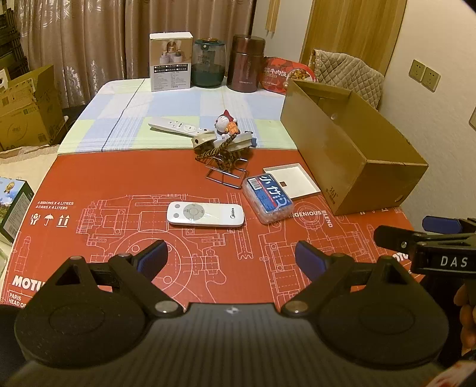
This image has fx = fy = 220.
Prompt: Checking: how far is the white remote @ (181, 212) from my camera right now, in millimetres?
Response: Around 330 mm.

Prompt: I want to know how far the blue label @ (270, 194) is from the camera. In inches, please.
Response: Around 14.0 in.

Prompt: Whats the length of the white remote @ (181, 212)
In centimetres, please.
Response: Around 11.8 cm.

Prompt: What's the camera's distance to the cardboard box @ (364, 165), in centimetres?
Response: Around 29.2 cm.

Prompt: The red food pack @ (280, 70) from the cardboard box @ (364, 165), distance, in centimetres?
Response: Around 55.6 cm.

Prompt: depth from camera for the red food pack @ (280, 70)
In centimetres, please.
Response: Around 69.3 cm.

